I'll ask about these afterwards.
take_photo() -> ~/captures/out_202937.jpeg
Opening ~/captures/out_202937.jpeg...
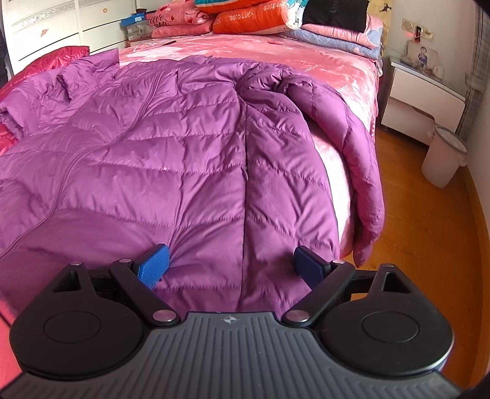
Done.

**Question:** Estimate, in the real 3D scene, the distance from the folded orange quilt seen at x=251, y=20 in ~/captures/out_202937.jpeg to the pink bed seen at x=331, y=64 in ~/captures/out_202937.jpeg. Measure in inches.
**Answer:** Around 25.6 in

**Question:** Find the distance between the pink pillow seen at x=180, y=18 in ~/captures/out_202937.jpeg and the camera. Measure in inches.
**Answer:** Around 46.1 in

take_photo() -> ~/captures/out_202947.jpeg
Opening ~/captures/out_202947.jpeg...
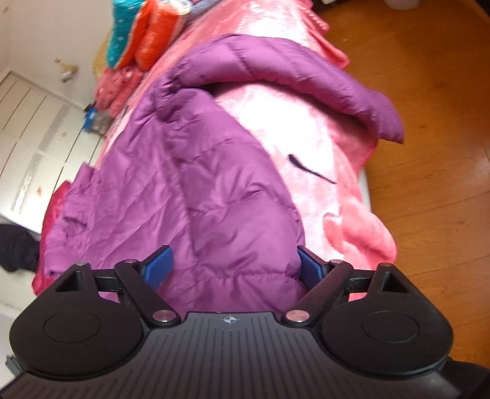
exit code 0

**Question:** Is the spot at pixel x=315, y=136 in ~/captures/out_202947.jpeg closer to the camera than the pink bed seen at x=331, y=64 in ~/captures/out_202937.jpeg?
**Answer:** Yes

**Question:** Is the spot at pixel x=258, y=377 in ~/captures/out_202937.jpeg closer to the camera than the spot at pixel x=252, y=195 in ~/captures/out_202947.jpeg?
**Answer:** Yes

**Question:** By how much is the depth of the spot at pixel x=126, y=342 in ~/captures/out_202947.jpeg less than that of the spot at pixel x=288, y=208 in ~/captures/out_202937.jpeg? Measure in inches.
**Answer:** 4.9 in

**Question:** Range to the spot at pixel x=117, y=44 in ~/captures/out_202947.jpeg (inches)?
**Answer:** Around 38.3 in

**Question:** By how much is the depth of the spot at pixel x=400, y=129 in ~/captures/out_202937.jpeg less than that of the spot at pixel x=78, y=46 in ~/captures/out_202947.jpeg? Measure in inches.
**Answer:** 15.3 in

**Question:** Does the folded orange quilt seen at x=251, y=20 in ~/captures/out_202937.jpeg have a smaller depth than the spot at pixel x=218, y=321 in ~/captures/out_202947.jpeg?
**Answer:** No

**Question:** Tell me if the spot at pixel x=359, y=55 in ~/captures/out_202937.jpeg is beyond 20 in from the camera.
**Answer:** Yes

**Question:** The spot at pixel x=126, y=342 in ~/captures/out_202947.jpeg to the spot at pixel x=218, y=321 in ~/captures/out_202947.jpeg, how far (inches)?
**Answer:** Around 1.0 in

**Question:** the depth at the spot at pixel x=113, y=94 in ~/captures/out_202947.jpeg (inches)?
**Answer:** Around 56.5 in

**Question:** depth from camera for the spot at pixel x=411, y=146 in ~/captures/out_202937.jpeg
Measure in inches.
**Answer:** Around 43.5 in

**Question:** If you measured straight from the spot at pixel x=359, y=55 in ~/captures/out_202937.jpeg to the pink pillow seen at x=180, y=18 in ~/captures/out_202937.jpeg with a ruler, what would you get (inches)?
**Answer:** Around 46.1 in

